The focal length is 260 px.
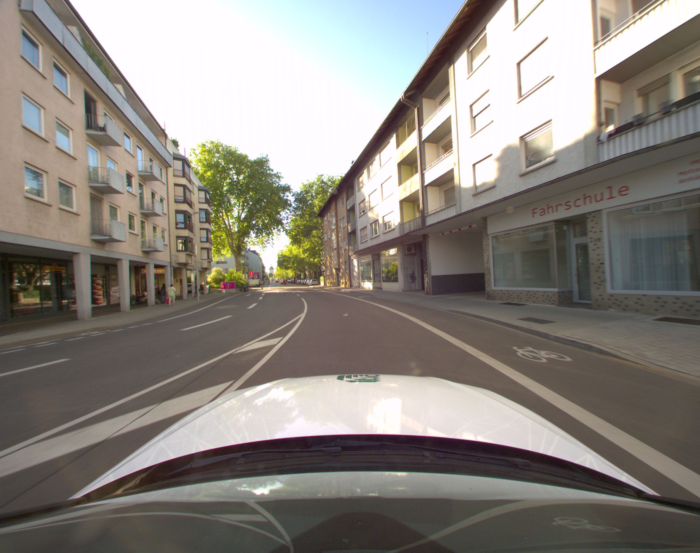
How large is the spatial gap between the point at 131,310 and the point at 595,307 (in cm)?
2321

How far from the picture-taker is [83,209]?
44.5 ft

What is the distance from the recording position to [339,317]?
9277mm

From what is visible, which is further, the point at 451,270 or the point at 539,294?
the point at 451,270

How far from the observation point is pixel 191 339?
671 cm

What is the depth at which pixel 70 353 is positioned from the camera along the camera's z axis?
5.96 metres

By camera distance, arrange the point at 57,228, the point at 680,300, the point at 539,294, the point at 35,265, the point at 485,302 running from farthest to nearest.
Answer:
the point at 35,265
the point at 57,228
the point at 485,302
the point at 539,294
the point at 680,300

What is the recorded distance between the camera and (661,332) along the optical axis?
202 inches

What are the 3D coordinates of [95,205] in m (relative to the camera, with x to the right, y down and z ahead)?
(-14.47, -3.81, 14.60)

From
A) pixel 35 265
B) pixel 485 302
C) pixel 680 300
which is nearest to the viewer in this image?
pixel 680 300

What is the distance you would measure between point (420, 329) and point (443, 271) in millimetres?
10246

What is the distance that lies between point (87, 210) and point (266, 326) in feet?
45.3

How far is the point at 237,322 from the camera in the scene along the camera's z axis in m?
9.26

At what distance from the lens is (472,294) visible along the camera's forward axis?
1427 centimetres

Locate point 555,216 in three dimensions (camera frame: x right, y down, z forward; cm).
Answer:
(684, -196, 892)

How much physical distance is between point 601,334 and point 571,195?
5230mm

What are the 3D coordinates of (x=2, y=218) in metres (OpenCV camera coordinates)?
(-12.72, -2.02, 9.46)

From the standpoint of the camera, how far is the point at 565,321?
6.65m

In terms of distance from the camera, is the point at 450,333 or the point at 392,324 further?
the point at 392,324

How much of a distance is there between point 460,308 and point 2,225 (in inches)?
668

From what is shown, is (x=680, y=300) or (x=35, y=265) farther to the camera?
(x=35, y=265)

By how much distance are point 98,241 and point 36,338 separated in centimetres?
811

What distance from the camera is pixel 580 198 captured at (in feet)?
26.8
